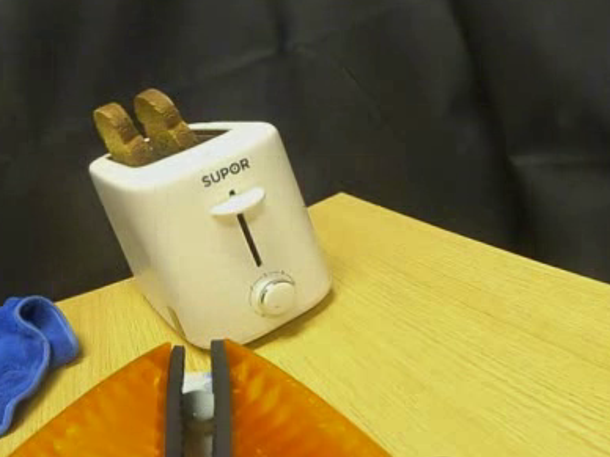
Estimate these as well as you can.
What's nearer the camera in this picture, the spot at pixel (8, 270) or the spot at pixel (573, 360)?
The spot at pixel (573, 360).

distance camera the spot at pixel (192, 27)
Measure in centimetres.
52.3 centimeters.

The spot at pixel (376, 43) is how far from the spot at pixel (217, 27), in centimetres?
19.1 centimeters.

